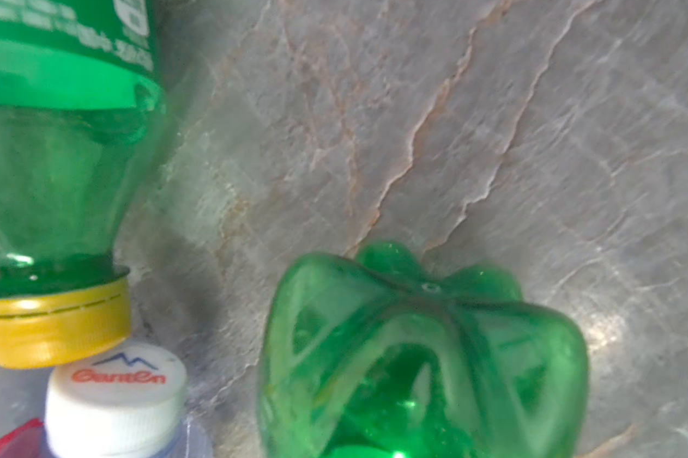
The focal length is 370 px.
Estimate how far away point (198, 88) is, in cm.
11.0
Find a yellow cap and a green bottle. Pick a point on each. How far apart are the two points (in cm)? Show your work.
Yellow cap: pixel (40, 331), depth ≈ 8.6 cm
Green bottle: pixel (7, 105), depth ≈ 7.0 cm
Gap across the image ≈ 4.3 cm
Depth gap = 8.6 − 7.0 = 1.6 cm
Distance = √(gap across the image² + depth gap²) = √(4.3² + 1.6²) = 4.6 cm
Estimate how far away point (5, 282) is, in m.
0.09
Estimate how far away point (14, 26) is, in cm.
6.5
